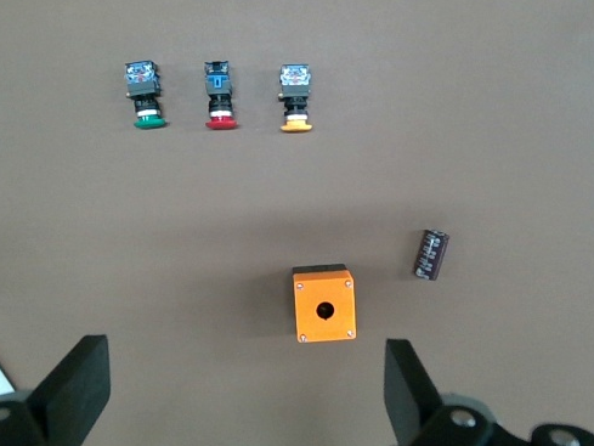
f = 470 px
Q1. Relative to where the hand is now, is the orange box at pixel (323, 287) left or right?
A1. I'm going with right.

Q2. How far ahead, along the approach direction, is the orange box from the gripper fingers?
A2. Something like 39.4 cm.

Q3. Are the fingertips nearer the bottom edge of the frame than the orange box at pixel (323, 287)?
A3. Yes.

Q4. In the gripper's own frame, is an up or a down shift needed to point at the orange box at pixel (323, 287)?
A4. It's down in the gripper's frame.

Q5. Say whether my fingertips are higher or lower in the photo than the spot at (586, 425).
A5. In the photo, the fingertips appear higher than the spot at (586, 425).

